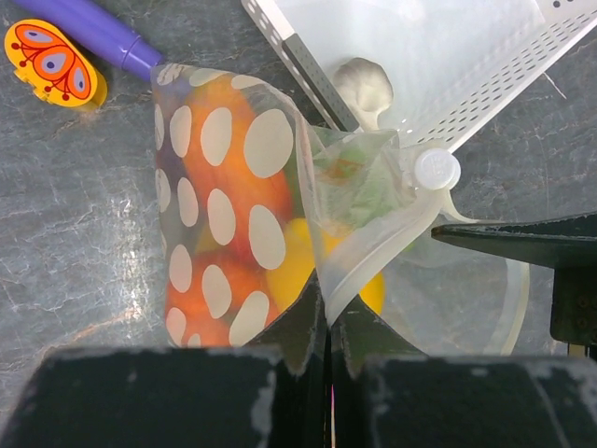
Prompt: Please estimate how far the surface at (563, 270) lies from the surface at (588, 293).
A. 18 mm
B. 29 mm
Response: A

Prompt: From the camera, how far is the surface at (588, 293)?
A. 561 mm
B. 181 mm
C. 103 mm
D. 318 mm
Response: B

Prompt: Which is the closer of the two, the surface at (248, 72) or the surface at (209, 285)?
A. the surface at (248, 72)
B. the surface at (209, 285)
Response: B

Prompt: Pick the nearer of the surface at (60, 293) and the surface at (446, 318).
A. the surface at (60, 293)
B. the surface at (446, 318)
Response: A

